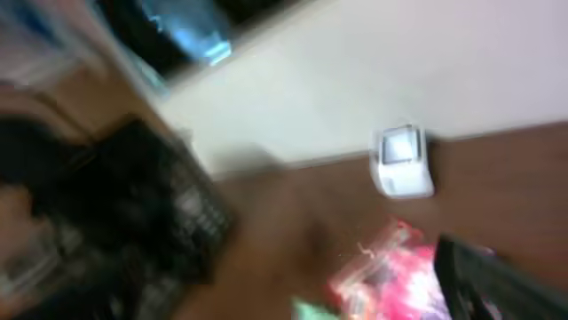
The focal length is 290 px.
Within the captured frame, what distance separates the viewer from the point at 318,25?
52.6 cm

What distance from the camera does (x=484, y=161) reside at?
47.7 cm

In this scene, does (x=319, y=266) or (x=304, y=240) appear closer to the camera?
(x=319, y=266)

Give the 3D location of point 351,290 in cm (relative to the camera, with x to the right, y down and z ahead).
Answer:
(9.1, 16.9, 36.9)

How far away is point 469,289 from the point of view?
78 mm

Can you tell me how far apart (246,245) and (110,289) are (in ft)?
1.859

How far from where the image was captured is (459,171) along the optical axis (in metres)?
0.487

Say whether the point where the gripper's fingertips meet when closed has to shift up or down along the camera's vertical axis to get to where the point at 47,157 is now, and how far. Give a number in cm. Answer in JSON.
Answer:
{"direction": "up", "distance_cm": 3.6}

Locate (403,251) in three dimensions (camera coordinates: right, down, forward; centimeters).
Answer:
(15.5, 11.8, 36.5)

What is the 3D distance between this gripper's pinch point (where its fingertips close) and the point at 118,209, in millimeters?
264

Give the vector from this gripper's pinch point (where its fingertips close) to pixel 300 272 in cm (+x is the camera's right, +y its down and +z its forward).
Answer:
(3.3, 16.2, 40.2)

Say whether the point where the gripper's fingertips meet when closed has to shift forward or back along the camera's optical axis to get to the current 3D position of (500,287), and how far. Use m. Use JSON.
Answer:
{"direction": "back", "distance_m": 0.029}

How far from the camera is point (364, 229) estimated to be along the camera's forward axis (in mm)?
496

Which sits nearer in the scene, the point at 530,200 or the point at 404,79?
the point at 530,200

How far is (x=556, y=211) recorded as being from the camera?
1.201 ft

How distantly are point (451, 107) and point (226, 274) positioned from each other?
1.783 feet

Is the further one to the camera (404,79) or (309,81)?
(309,81)

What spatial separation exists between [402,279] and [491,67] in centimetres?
38.7

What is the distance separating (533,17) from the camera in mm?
418

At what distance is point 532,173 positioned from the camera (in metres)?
0.420

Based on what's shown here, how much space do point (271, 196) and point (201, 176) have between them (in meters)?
0.175

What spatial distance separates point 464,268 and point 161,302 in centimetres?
64.3

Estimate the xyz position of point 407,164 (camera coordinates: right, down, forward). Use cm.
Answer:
(20.8, 1.0, 47.4)

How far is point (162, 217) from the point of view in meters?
0.328

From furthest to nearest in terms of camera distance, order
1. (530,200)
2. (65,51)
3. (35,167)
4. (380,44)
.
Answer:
(65,51) → (380,44) → (530,200) → (35,167)

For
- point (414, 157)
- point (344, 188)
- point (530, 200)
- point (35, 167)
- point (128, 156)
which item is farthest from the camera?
point (344, 188)

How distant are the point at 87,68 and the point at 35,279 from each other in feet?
2.012
